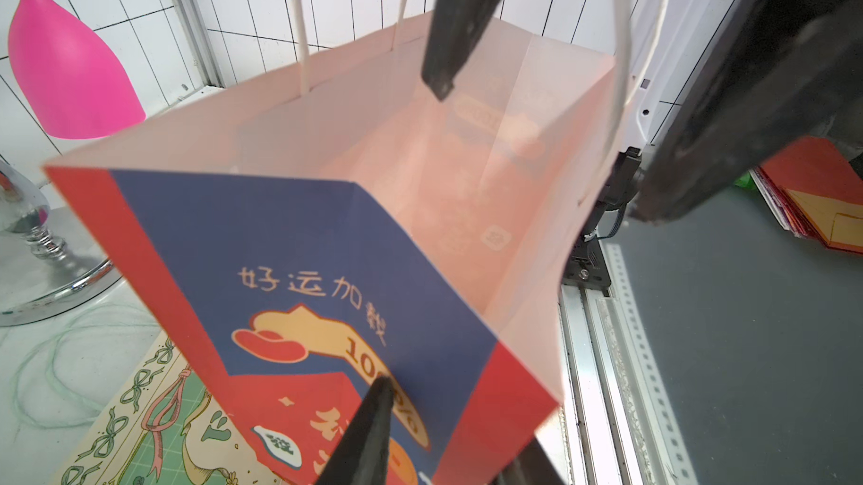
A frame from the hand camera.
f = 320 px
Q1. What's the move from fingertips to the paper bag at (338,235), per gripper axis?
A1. Relative to the gripper's fingertips, the paper bag at (338,235) is positioned 2.2 centimeters left, 4.5 centimeters up and 0.8 centimeters forward.

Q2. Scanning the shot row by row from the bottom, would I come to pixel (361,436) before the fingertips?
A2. Yes.

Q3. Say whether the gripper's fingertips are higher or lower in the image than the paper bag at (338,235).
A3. In the image, the gripper's fingertips appear lower than the paper bag at (338,235).

